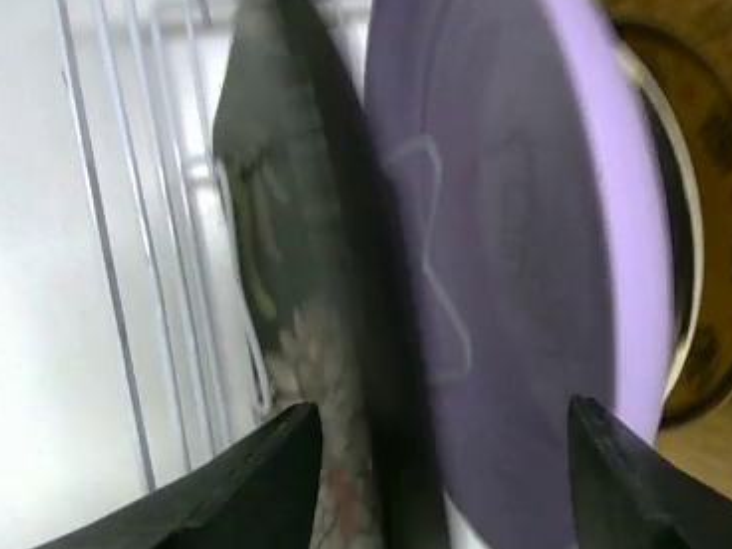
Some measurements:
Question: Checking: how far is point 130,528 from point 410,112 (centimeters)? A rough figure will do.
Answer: 21cm

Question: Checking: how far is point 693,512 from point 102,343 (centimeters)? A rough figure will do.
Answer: 29cm

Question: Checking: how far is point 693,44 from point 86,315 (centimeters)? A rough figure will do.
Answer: 25cm

